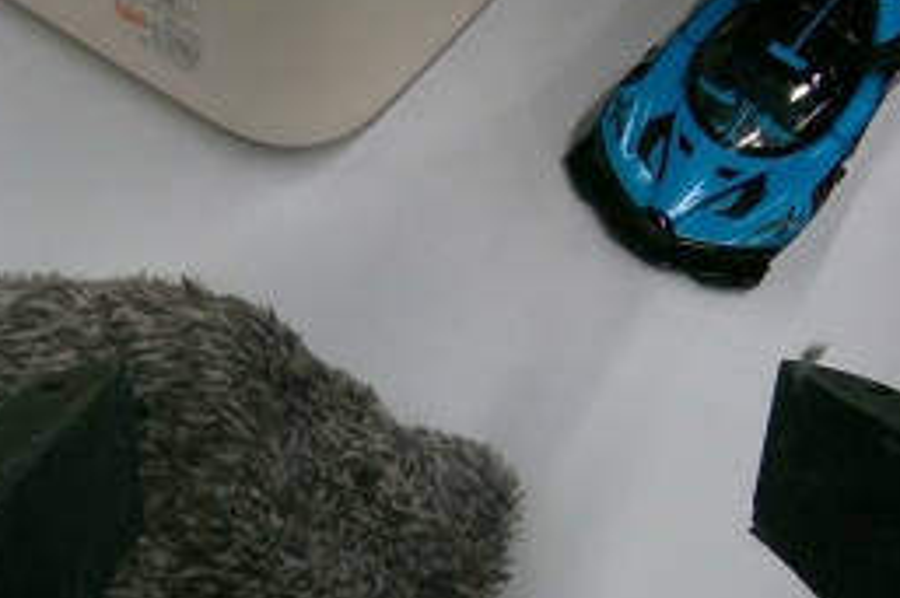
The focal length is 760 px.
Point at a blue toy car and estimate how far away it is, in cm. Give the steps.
Location: (709, 155)
Opposite edges: (681, 26), (848, 154)
Size in pixels = sqrt((848 - 681)^2 + (154 - 26)^2) = 210 px
True size: about 6.3 cm
Distance = focal length * true size / size in pixels = 760 * 6.3 / 210 = 22.8 cm
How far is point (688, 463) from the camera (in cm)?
19.6
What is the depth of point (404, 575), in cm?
14.1
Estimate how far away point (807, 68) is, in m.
0.227
